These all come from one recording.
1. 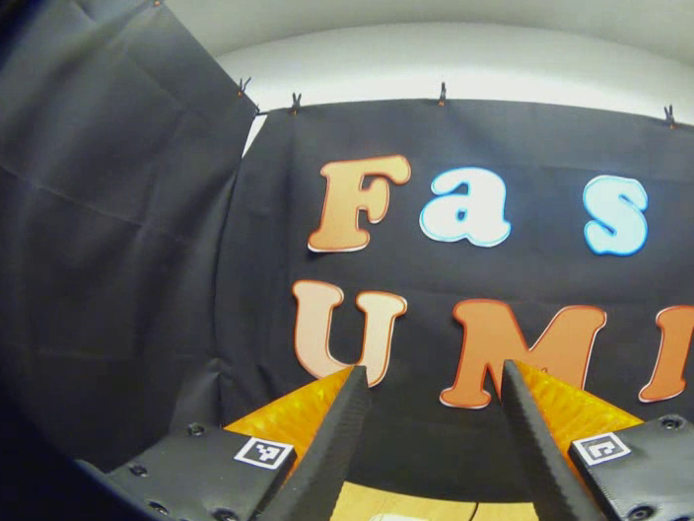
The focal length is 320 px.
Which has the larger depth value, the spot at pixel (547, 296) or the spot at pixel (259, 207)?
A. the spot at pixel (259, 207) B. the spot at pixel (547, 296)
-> A. the spot at pixel (259, 207)
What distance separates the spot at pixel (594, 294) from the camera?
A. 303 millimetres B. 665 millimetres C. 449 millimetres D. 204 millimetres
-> C. 449 millimetres
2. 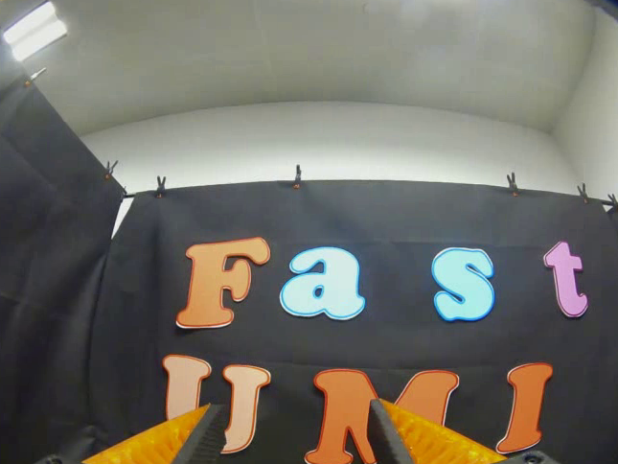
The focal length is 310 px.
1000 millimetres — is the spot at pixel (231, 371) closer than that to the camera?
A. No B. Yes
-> B. Yes
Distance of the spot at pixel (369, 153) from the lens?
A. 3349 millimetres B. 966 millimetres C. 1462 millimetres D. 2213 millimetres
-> C. 1462 millimetres
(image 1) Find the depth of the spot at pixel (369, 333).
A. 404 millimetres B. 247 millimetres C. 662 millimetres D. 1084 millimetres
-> C. 662 millimetres
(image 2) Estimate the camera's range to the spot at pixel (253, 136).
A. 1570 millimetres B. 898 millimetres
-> A. 1570 millimetres
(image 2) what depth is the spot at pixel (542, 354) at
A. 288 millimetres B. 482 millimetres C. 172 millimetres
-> B. 482 millimetres
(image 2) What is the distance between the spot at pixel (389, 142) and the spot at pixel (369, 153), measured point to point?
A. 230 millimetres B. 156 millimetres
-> B. 156 millimetres
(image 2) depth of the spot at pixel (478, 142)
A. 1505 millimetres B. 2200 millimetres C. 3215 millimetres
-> A. 1505 millimetres
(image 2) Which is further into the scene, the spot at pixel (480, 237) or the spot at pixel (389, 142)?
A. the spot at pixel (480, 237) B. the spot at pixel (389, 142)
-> B. the spot at pixel (389, 142)
